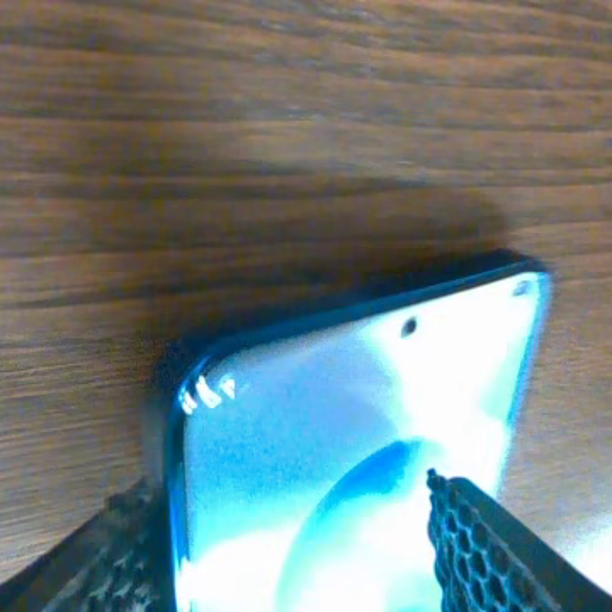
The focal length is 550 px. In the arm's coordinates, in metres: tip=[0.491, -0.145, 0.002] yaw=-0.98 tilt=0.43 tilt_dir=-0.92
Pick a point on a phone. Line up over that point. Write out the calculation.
Phone: pixel (356, 391)
Where the gripper would land: (312, 502)
Offset right in the image ≈ 0.008 m
Offset up in the image ≈ 0.020 m
Image right, in the arm's axes = (cos(yaw), sin(yaw)) = (cos(-0.98), sin(-0.98)) = (0.557, -0.830)
Image up, in the arm's axes = (-sin(yaw), cos(yaw)) = (0.830, 0.557)
Move = offset right × image right + offset up × image up = 0.008 × (0.557, -0.830) + 0.020 × (0.830, 0.557) = (0.021, 0.005) m
New position = tip + move = (0.491, -0.145) + (0.021, 0.005) = (0.512, -0.140) m
Distance to move = √(0.021² + 0.005²) = 0.022 m
Lined up before the move (within 0.02 m)? 0.022 ≥ 0.02, so no
